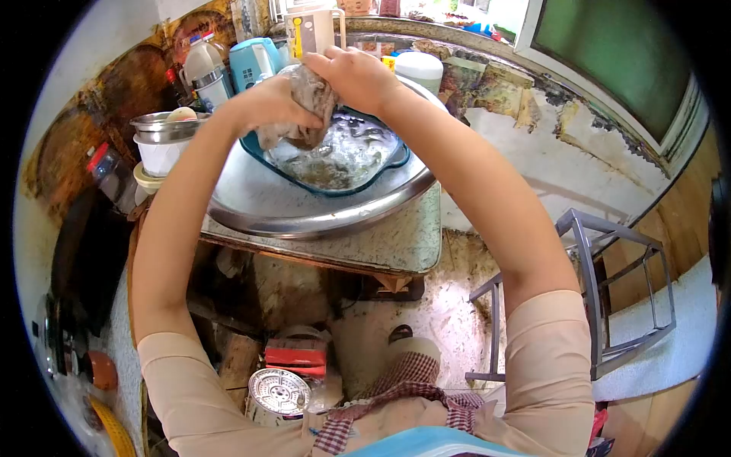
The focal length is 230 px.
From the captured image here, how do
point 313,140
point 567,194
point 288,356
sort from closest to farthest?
point 313,140
point 288,356
point 567,194

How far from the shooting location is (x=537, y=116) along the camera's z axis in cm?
54.9

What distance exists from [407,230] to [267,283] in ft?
3.041

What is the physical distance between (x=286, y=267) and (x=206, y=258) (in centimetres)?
40.5

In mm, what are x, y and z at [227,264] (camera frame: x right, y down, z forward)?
(-623, 139, 879)

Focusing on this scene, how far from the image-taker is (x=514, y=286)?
171 mm

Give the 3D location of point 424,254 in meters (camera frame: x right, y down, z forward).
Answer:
(0.080, 0.032, 0.338)

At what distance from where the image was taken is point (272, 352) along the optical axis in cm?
62.2

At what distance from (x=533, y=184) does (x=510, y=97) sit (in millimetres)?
433

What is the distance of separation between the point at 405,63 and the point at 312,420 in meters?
0.634

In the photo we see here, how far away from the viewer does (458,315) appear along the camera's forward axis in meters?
0.989

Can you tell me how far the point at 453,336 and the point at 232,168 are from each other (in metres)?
1.043

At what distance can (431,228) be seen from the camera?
14.11 inches

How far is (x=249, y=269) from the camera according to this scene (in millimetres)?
1039

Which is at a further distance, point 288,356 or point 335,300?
point 335,300

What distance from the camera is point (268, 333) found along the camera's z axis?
813 mm

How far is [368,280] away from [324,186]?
0.675 meters

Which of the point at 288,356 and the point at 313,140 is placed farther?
the point at 288,356

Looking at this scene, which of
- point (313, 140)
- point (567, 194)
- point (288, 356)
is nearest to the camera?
point (313, 140)

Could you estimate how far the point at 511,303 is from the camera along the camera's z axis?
0.175 m

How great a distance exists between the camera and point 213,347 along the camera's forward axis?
2.000ft

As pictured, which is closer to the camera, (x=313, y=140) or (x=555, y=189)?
(x=313, y=140)

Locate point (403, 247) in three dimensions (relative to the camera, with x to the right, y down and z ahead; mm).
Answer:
(48, 22, 343)
